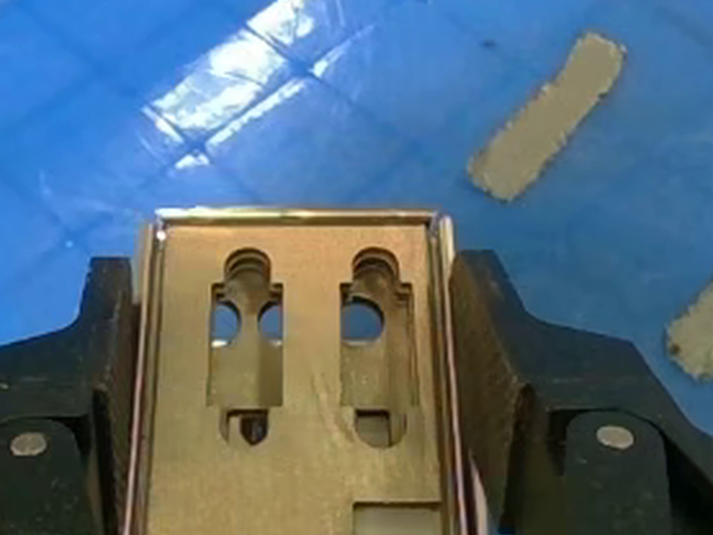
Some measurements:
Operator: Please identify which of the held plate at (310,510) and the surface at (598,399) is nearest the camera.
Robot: surface at (598,399)
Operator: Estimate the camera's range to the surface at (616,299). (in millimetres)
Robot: 211
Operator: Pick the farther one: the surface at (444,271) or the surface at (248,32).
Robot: surface at (248,32)
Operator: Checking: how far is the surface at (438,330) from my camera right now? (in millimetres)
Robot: 167
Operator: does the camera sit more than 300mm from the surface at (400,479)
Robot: No
